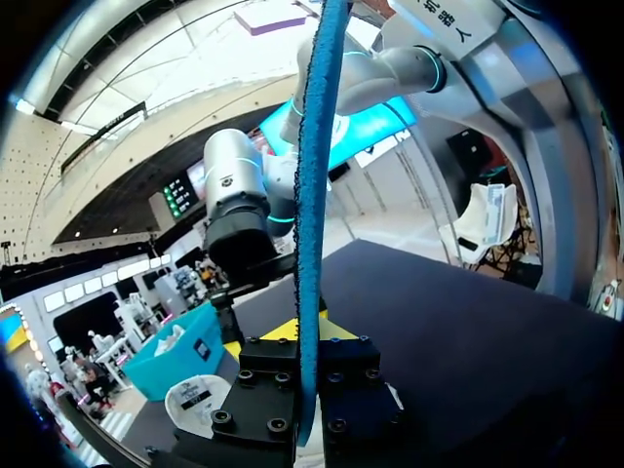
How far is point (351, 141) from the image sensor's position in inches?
51.44

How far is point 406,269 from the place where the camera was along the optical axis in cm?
48.6

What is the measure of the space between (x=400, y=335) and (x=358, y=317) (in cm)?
13.1

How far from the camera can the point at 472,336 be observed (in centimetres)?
19.4

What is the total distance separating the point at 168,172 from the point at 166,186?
2.394 ft

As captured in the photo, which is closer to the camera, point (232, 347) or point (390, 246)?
point (232, 347)

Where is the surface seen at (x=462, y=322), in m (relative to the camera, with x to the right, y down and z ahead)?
(0.231, 0.126, 0.230)

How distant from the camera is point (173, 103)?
387.9 cm

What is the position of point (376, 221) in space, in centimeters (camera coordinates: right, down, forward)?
(150.5, -38.4, 448.8)

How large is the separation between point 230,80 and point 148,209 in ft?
16.94

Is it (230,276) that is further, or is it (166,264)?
(166,264)

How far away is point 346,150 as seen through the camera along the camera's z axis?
1.34m

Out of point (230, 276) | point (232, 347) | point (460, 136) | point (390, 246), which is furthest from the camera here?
point (390, 246)

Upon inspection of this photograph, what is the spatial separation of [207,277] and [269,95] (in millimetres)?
6091

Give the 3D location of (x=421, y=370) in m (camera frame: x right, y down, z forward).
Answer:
(0.148, 0.176, 0.203)

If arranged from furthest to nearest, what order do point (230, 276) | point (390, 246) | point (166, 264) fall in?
1. point (166, 264)
2. point (390, 246)
3. point (230, 276)

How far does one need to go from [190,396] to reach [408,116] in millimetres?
1539

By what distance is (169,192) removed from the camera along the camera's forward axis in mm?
5824

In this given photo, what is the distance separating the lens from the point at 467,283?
29.5cm

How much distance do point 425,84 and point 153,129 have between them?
21.273 ft

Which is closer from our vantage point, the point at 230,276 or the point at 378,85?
the point at 230,276

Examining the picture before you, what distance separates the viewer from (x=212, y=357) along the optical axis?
46.7 cm

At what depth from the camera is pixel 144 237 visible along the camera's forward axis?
5755mm
